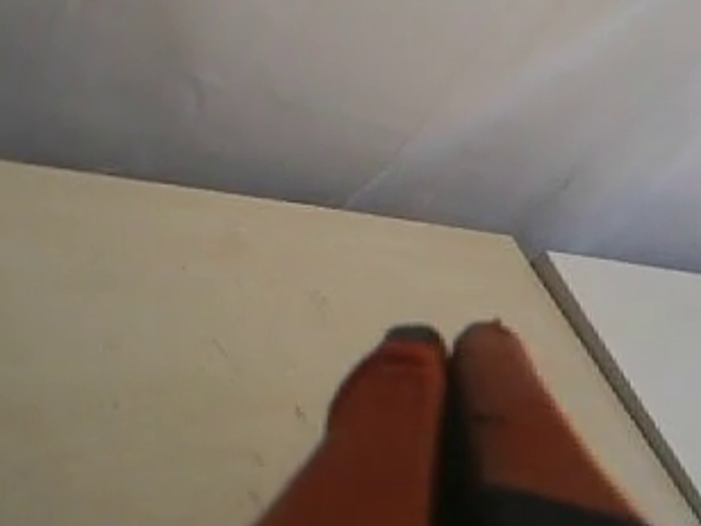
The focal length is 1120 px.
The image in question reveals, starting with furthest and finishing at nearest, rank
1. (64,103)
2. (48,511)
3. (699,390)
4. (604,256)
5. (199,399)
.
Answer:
(604,256) > (699,390) > (64,103) > (199,399) > (48,511)

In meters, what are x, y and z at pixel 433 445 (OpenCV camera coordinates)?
(0.007, 0.015, 0.093)

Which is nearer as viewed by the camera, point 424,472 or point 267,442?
point 424,472

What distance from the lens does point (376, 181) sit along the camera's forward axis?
116.6cm

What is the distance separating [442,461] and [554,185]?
1282 millimetres

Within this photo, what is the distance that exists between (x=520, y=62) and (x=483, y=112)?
0.241 ft

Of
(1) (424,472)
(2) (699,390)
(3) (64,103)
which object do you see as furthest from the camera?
(2) (699,390)

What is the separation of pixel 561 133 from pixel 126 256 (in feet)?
2.17

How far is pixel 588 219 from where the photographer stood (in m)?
1.47

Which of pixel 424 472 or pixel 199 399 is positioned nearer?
pixel 424 472

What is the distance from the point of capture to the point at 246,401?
0.72 meters

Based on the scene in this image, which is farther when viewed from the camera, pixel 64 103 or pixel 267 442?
pixel 64 103

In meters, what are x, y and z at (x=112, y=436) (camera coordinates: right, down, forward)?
(-0.124, 0.089, 0.625)

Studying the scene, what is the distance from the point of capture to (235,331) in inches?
29.95

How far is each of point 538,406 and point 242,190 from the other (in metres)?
0.98

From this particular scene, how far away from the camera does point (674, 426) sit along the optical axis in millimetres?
1126

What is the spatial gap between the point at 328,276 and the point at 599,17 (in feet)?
1.39

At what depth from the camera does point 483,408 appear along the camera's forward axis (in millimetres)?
99

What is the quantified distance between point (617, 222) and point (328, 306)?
0.77 metres

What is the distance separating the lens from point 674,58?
122.8 cm

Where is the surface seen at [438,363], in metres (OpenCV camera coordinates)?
(0.008, 0.009, 0.106)

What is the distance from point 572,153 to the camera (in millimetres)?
1310

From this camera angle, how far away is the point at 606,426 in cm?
105.6
